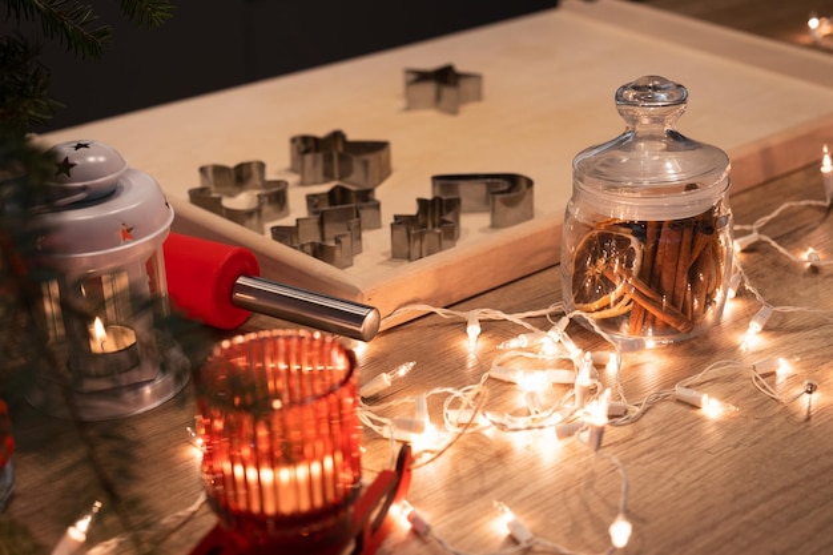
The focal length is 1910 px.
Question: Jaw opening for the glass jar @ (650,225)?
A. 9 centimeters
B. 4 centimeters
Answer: A

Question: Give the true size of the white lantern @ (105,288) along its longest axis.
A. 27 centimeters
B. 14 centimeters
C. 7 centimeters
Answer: B

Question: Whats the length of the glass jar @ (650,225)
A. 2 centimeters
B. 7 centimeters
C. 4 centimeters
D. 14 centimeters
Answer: D

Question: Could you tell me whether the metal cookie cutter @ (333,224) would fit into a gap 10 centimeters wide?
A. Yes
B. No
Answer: A

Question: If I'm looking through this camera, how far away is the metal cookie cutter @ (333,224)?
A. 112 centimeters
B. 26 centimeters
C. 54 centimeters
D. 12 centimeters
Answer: A

